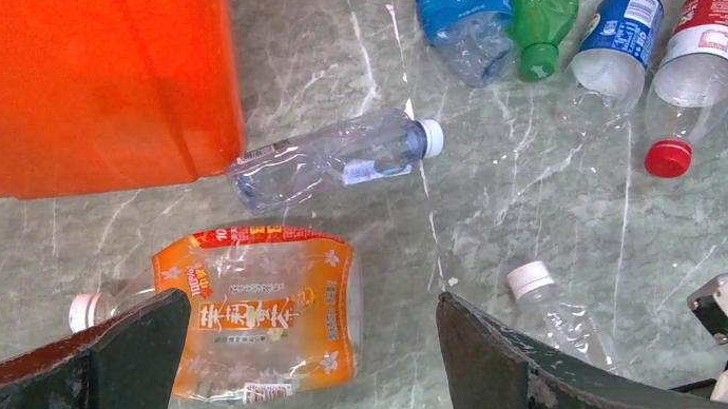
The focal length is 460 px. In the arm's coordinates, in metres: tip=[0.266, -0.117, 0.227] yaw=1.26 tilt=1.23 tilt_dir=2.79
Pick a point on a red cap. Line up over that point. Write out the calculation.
Red cap: pixel (668, 158)
Going straight down, the gripper lands at: (297, 350)
Error right in the picture: about 0.306 m
Error up in the picture: about 0.165 m
Picture right, in the arm's axes = (cos(yaw), sin(yaw)) = (cos(1.26), sin(1.26)) = (0.306, 0.952)
Picture up, in the arm's axes = (-sin(yaw), cos(yaw)) = (-0.952, 0.306)
Move = error right * picture right + error up * picture up = 0.306 * (0.306, 0.952) + 0.165 * (-0.952, 0.306) = (-0.063, 0.342) m
Goal = tip + move = (0.266, -0.117) + (-0.063, 0.342) = (0.203, 0.225) m
Length of the move = sqrt((-0.063)^2 + 0.342^2) = 0.348 m
Lined up already (within 0.02 m)? 0.348 >= 0.02, so no
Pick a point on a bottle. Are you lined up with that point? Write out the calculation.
Bottle: pixel (363, 150)
Going straight down, the gripper lands at: (297, 350)
Error right in the picture: about 0.047 m
Error up in the picture: about 0.157 m
Picture right, in the arm's axes = (cos(yaw), sin(yaw)) = (cos(1.26), sin(1.26)) = (0.306, 0.952)
Picture up, in the arm's axes = (-sin(yaw), cos(yaw)) = (-0.952, 0.306)
Move = error right * picture right + error up * picture up = 0.047 * (0.306, 0.952) + 0.157 * (-0.952, 0.306) = (-0.135, 0.093) m
Goal = tip + move = (0.266, -0.117) + (-0.135, 0.093) = (0.131, -0.024) m
Length of the move = sqrt((-0.135)^2 + 0.093^2) = 0.164 m
Lined up (within 0.02 m)? 0.164 >= 0.02, so no
